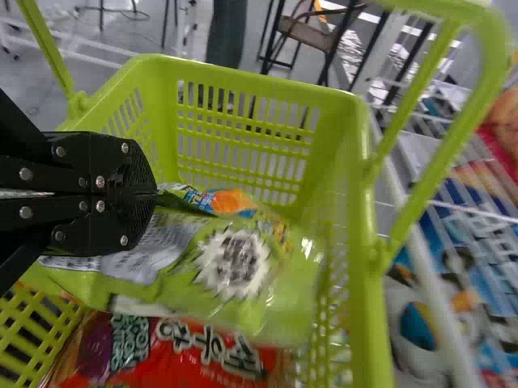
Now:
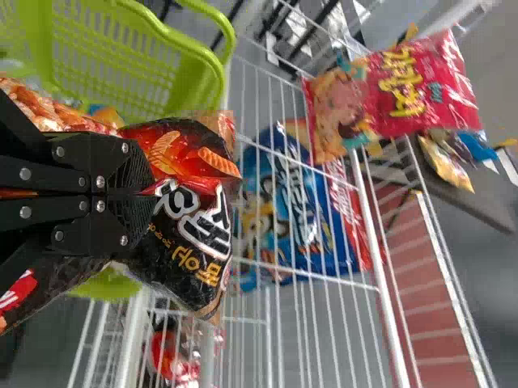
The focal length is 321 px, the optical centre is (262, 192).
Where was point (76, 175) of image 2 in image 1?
on the gripper
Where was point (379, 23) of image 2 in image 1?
[469, 61]
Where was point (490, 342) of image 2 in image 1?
out of view
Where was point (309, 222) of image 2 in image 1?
out of view
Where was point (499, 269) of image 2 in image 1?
out of view
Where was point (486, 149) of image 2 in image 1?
out of view
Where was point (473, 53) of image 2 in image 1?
out of view
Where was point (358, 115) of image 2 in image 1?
out of view
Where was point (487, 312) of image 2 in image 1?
out of view
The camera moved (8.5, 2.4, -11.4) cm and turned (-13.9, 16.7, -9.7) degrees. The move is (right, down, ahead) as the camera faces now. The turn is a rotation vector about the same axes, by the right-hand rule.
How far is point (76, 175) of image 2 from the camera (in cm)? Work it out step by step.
In image 1: it moves with the camera, so can't triangulate
Estimated depth ≈ 11.4 cm
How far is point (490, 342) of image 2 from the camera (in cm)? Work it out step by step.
In image 1: out of view, so can't triangulate
Estimated depth ≈ 227.4 cm
